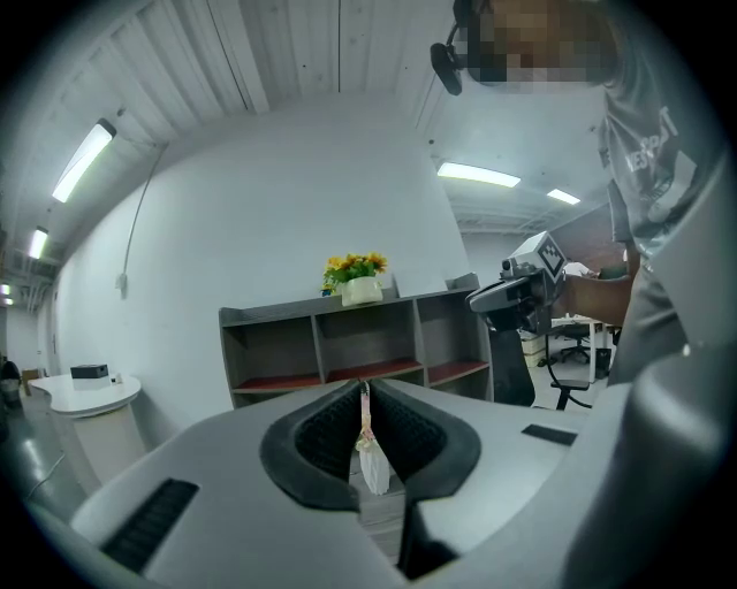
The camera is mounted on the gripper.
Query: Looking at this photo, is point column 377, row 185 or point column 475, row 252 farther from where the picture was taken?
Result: Point column 475, row 252
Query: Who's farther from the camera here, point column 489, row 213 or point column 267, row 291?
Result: Point column 489, row 213
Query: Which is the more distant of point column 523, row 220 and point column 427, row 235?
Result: Point column 523, row 220
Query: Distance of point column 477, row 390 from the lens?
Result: 52.4cm
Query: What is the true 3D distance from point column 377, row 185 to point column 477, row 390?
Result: 90.8cm
